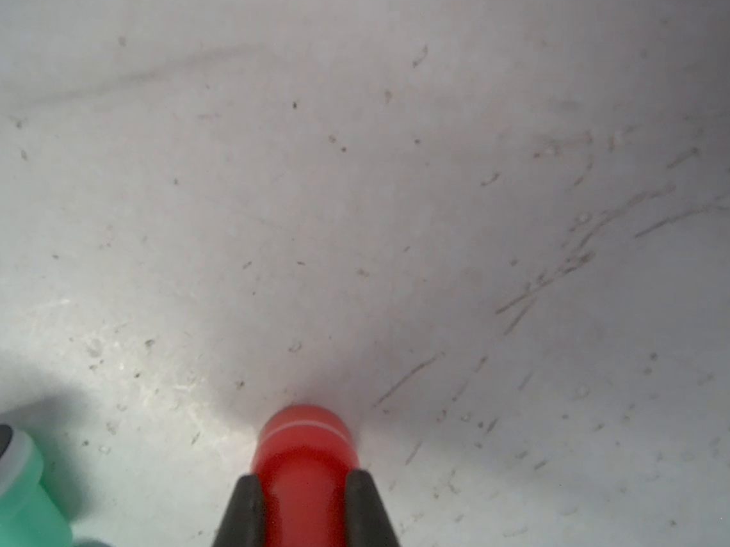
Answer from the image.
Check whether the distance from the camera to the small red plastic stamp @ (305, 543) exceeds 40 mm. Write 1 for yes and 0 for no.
1
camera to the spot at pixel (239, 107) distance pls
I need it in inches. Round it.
Roughly 4 in.
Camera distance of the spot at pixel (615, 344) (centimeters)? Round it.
Approximately 12 cm.
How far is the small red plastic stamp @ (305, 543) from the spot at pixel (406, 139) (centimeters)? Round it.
Approximately 8 cm.
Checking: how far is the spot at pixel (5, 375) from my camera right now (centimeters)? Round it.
It's roughly 10 cm from the lens.
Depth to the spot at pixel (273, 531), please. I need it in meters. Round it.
Its depth is about 0.08 m.
